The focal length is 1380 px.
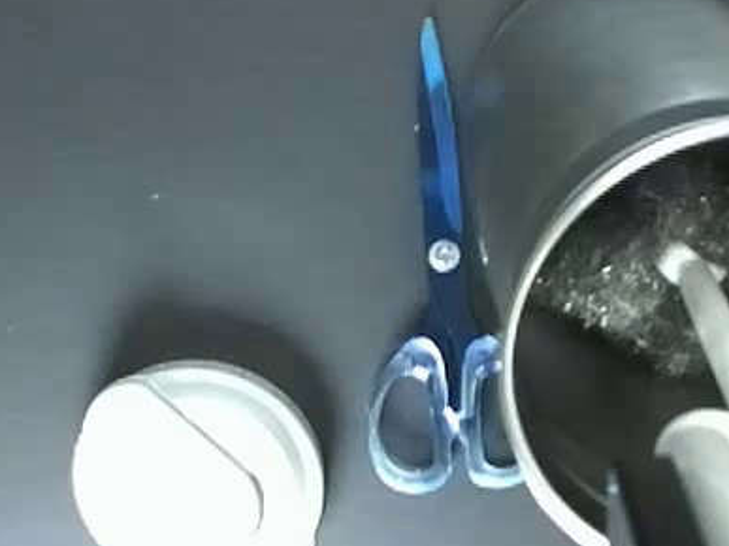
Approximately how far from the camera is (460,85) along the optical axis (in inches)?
17.79

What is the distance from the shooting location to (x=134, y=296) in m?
0.482

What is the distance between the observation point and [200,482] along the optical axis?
482mm

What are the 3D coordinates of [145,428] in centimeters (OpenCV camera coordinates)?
(-7.4, 5.4, 47.8)

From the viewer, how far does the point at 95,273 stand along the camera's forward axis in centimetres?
48.0

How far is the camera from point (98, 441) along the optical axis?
1.581ft

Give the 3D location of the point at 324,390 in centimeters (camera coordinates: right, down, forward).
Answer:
(-1.3, 4.2, 48.7)

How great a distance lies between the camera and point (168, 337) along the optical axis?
48.5 cm

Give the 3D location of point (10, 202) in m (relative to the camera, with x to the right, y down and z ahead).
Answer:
(-0.117, -0.023, 0.475)

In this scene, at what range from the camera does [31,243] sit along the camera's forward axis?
479 mm

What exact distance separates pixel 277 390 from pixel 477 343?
0.072 m

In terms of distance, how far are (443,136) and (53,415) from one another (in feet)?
0.563

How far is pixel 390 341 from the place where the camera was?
48.0 cm

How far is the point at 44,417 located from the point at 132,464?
39 millimetres

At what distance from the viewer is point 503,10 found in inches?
17.47

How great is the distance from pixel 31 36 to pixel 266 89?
7.5 centimetres

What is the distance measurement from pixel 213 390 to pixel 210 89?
10.0 cm
